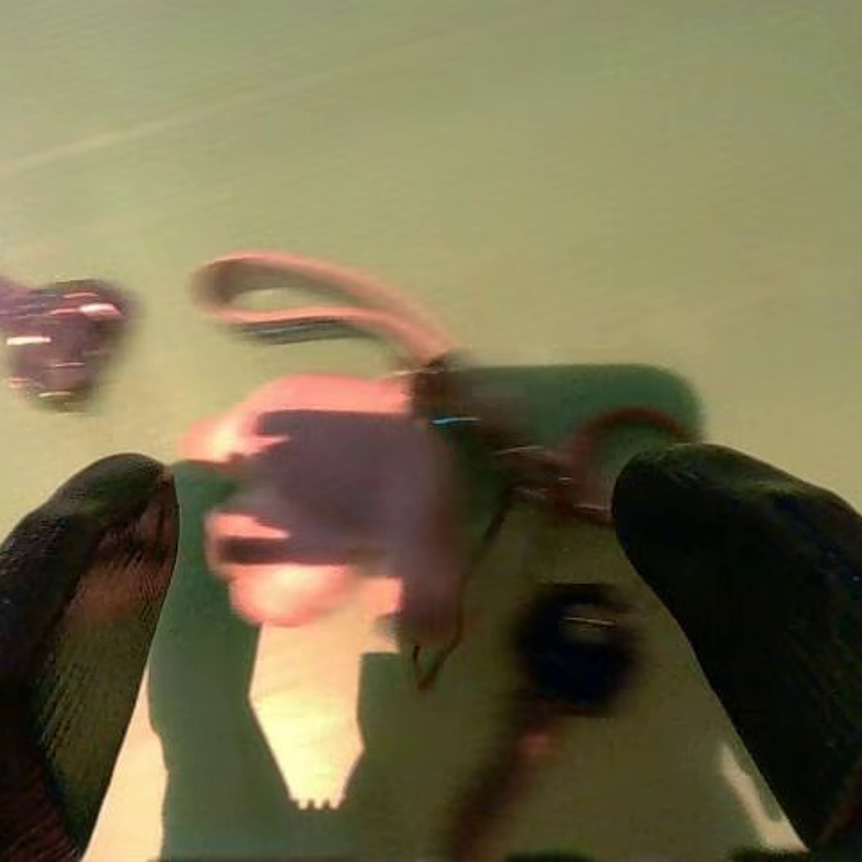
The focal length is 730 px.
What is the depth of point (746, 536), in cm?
7.6
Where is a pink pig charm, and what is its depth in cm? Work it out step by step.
Location: (343, 498)
Edge pixels: (307, 375), (334, 607)
Apparent size = √((334 − 307)² + (607 − 375)²) = 234 px
Actual size ≈ 3.7 cm
Depth = focal length × actual size ÷ apparent size = 730 × 3.7 ÷ 234 = 11.5 cm
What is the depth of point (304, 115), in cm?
14.5
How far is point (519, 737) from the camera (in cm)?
10.7
